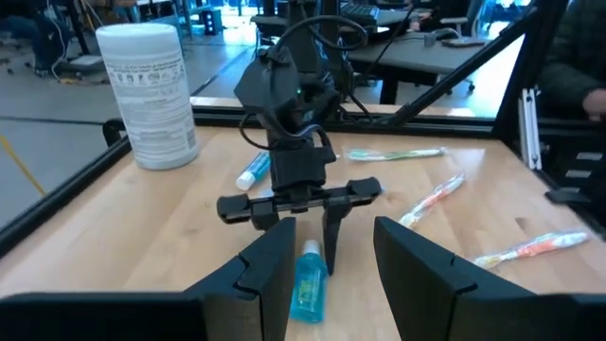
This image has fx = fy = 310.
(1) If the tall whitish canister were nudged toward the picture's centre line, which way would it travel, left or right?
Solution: right
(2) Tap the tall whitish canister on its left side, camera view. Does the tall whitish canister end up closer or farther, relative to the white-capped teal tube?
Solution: closer
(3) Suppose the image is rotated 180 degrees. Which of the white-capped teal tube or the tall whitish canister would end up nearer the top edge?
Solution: the white-capped teal tube
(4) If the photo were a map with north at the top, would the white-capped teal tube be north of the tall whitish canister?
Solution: no
